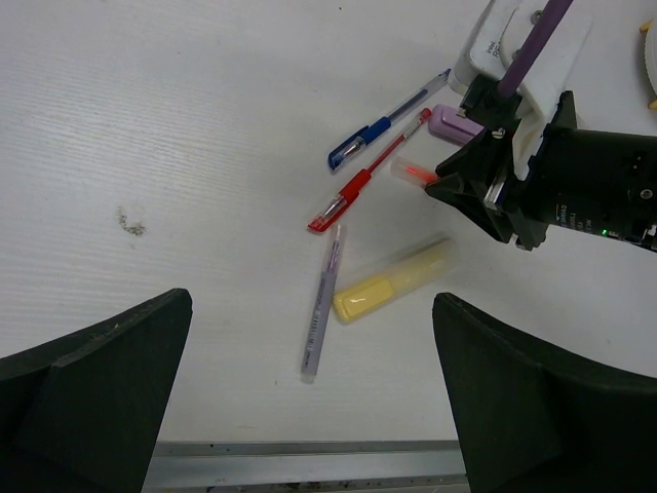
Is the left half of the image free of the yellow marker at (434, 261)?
yes

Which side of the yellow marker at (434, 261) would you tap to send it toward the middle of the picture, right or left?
right

